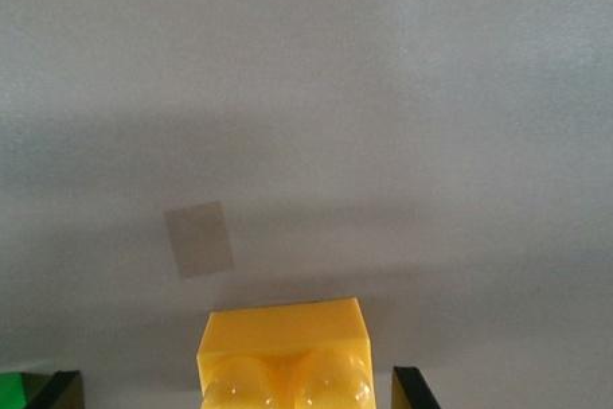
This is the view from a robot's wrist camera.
How big is the sideways gap from the hand to the yellow block, and which way (cm)?
Answer: 1.7cm to the right
How far ahead, along the approach direction, is the yellow block from the gripper fingers (cm)?
Answer: 2.4cm
